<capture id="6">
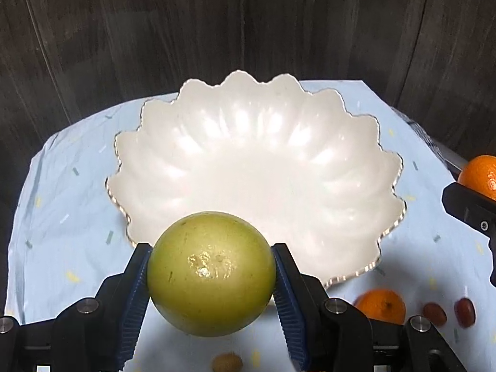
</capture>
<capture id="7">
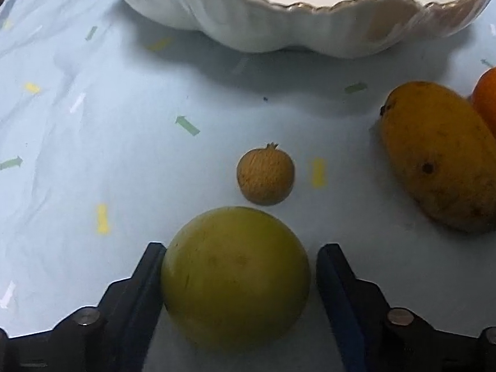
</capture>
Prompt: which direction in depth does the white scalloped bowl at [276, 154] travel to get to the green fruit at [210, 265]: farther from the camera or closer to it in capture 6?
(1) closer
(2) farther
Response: (1) closer

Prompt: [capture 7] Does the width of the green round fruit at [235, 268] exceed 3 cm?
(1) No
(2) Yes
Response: (2) Yes

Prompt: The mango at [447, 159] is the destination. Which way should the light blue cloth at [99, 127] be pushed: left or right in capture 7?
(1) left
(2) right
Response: (2) right

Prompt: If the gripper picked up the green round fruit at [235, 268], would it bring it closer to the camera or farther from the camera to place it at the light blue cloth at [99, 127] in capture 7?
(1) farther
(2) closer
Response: (1) farther

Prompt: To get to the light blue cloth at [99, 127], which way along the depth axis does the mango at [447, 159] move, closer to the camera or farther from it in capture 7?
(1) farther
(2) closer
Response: (1) farther

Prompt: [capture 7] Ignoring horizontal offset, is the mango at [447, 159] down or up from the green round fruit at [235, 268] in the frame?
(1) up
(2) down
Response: (1) up

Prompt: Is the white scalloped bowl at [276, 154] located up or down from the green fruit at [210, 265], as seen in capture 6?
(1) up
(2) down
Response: (1) up

